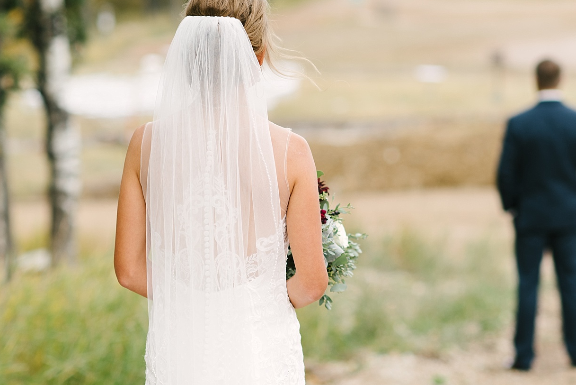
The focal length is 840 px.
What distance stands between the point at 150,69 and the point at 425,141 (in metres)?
8.42

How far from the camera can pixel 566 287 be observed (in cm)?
580

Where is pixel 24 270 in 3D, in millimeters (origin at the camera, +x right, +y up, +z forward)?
(-2397, -707, 7689)

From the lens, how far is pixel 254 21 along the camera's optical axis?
9.00ft

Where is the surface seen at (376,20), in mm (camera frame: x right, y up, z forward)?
(5008, 9737, 47400)

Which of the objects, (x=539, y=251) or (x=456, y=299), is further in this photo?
(x=456, y=299)

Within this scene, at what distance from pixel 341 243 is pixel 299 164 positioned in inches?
18.3

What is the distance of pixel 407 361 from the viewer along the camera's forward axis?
21.2 feet

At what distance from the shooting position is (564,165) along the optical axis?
560 centimetres

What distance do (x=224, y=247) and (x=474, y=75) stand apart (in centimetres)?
2995

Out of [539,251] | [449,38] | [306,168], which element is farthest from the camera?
[449,38]

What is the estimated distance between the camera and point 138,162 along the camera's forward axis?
280cm

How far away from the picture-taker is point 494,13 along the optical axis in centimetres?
4656

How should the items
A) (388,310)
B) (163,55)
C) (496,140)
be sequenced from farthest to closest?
1. (163,55)
2. (496,140)
3. (388,310)

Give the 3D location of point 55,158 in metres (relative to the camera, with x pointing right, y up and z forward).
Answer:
(-2.68, 0.40, 9.72)

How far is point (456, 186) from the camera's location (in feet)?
53.6

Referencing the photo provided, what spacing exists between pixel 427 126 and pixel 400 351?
15.4 metres

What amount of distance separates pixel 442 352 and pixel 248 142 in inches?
173

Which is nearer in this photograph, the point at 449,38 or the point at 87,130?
the point at 87,130

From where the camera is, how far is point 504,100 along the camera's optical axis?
26.0 meters

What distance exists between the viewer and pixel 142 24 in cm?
5454

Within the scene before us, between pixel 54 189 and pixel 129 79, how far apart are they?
66.5ft

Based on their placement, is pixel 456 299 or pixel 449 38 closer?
pixel 456 299
